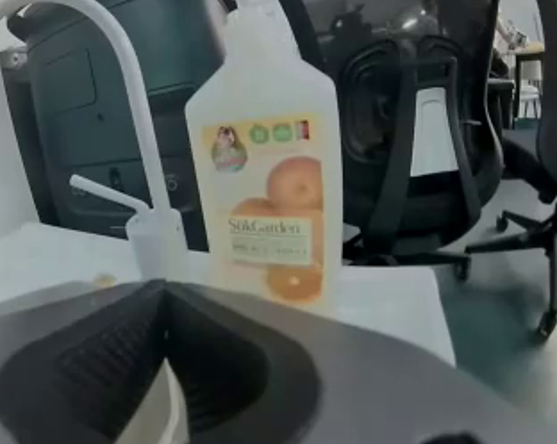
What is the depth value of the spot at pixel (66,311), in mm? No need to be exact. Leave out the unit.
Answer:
68
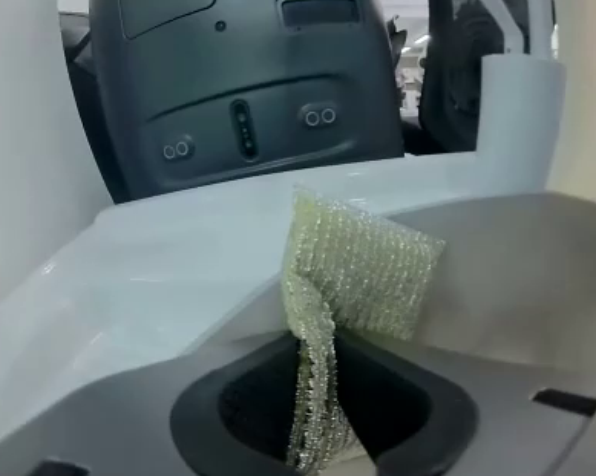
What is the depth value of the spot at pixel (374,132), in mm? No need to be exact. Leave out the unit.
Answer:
336
